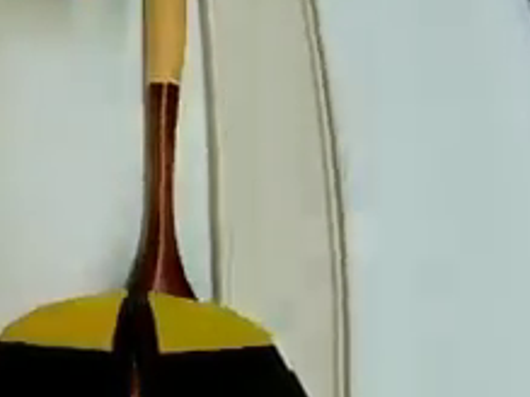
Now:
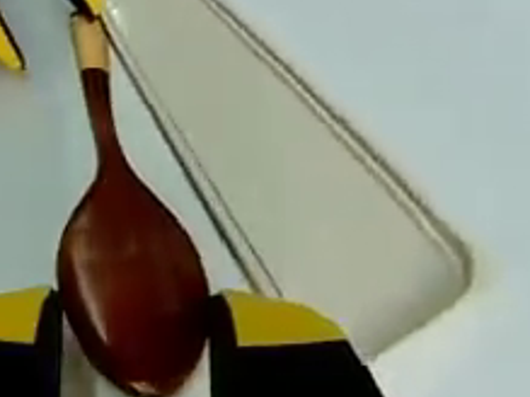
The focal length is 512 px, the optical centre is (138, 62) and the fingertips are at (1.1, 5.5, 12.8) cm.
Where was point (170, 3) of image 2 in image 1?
[273, 12]
